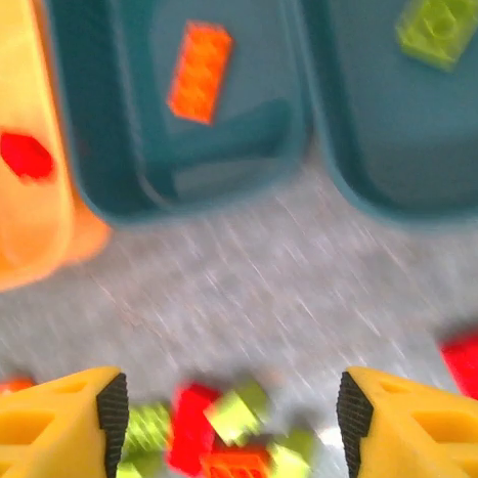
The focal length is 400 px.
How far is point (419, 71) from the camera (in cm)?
24.5
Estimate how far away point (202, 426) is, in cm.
29.2
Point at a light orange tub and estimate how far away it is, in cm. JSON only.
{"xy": [0, 231], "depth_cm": 38.8}
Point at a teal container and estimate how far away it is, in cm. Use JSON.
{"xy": [426, 142], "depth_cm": 24.4}
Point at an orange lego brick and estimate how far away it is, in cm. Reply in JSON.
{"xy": [205, 50], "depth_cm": 29.0}
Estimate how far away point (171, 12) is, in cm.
31.3
